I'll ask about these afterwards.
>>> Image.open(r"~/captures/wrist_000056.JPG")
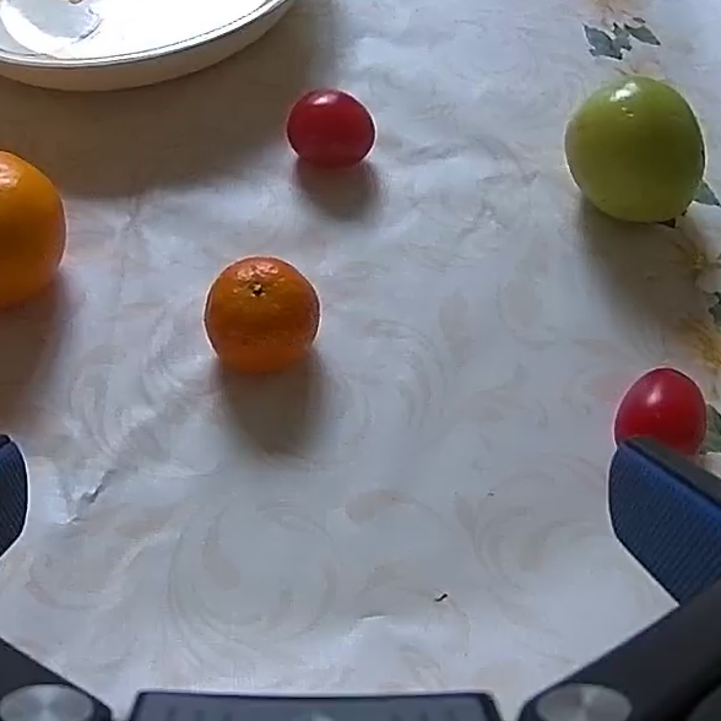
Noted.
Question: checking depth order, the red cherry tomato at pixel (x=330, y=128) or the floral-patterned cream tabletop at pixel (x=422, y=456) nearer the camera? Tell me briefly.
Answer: The floral-patterned cream tabletop is nearer.

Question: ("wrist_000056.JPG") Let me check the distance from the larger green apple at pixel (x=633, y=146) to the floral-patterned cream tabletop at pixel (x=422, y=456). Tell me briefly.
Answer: Approximately 5.1 inches.

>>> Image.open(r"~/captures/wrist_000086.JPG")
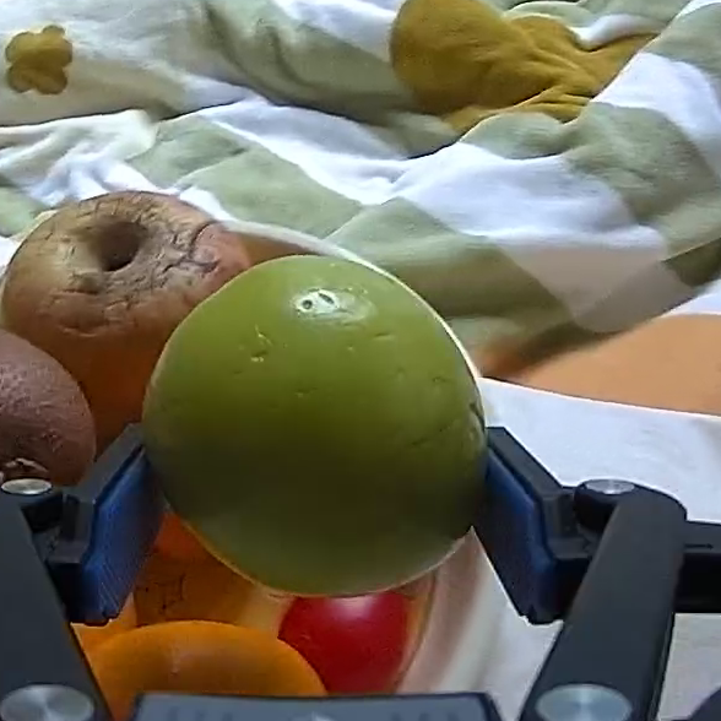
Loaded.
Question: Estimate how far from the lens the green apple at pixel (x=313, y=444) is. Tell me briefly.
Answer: It's 4.4 inches away.

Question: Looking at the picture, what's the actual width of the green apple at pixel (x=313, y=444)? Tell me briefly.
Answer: Best guess: 1.8 inches.

